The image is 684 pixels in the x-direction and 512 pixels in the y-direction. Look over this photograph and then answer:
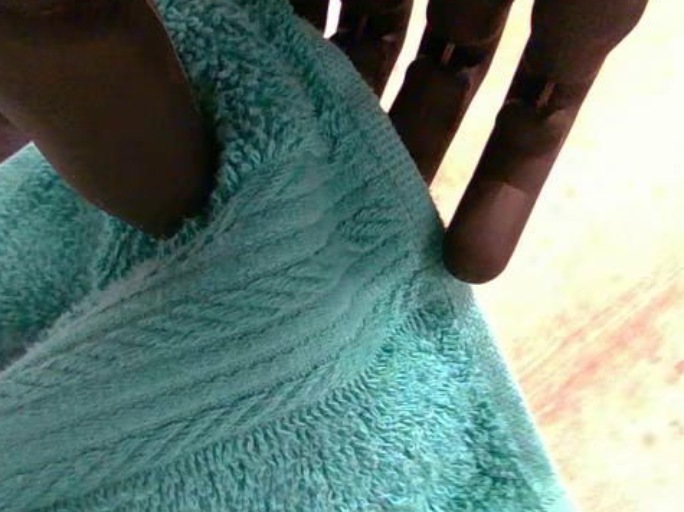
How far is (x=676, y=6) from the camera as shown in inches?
27.39

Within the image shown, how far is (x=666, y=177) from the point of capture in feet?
2.128

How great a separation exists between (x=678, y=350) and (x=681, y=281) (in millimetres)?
72

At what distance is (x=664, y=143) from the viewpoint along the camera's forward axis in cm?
65.9

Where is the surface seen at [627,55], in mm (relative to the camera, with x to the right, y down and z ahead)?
(339, -240, 702)

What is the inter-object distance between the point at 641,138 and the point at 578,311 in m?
0.212

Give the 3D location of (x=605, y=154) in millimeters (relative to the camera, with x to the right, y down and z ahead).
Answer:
(304, -118, 680)

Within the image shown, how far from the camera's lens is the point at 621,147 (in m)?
0.676

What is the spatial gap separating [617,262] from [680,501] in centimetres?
24.3

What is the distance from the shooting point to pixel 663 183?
64.7cm

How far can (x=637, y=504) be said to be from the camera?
57.0 cm

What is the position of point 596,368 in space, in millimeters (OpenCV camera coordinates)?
(269, 120, 619)

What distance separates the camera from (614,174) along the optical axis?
670 mm

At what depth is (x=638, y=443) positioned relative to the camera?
1.918 ft

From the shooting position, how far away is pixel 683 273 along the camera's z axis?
24.18 inches
